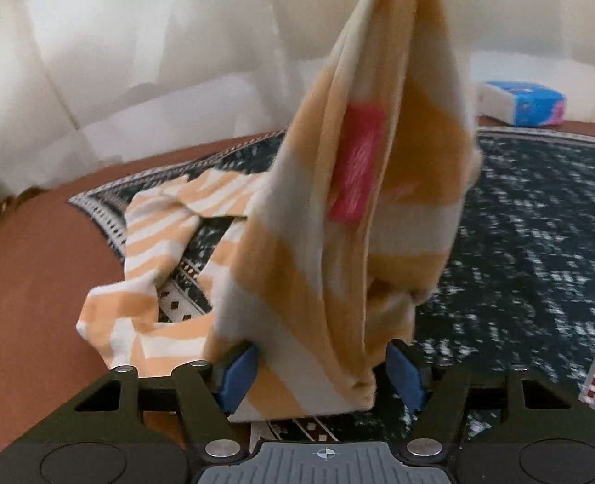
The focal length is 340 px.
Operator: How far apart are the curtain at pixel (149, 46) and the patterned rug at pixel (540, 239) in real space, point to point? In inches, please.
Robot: roughly 25.5 inches
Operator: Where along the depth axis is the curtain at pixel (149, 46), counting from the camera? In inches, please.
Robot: Approximately 20.2 inches.
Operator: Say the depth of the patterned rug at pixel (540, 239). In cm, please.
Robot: It's 22.5 centimeters away.
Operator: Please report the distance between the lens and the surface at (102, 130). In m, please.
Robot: That's 0.637 meters.
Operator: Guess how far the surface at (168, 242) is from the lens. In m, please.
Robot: Looks like 0.327 meters.
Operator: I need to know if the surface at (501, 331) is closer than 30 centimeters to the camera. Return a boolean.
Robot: true
